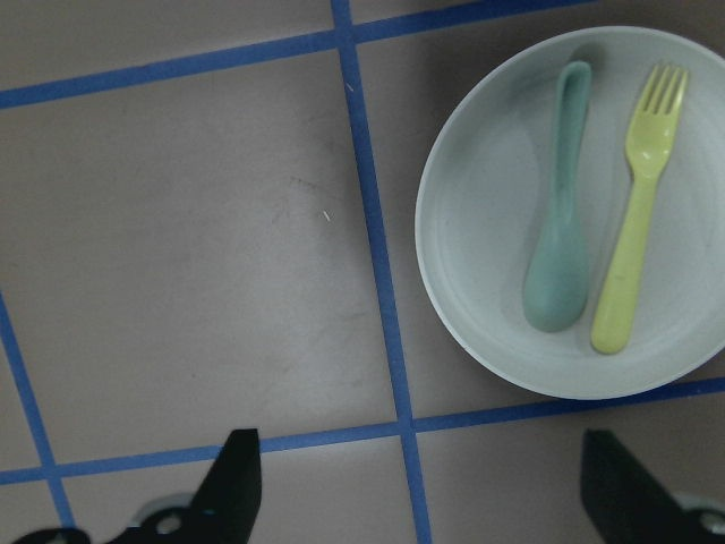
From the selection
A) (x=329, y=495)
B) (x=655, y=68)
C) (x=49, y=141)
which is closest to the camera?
(x=655, y=68)

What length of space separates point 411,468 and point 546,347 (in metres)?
0.124

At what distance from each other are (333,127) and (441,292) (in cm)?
11.8

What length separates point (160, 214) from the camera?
12.65 inches

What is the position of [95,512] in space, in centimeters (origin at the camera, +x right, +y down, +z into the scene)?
(-19.8, 17.4, 37.8)

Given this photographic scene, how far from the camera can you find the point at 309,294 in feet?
1.095

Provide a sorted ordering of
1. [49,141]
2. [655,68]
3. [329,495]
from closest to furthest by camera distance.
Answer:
[655,68] < [49,141] < [329,495]

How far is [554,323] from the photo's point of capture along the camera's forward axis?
328mm

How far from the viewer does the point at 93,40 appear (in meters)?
0.295

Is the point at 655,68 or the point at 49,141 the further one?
the point at 49,141

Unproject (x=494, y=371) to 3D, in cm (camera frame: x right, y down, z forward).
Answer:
(7.4, 6.1, 32.1)

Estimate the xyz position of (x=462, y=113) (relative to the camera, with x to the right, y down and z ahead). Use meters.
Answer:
(0.050, -0.087, 0.293)

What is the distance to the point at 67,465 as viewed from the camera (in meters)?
0.370

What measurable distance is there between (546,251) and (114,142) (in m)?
0.263

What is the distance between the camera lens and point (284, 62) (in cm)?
29.7

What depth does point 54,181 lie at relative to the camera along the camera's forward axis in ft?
1.040

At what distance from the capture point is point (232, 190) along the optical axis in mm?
317

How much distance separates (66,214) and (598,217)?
320 millimetres

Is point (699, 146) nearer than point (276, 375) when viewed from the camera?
Yes

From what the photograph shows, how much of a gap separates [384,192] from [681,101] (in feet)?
0.547

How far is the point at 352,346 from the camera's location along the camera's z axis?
13.47 inches

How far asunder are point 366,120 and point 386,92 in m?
0.019
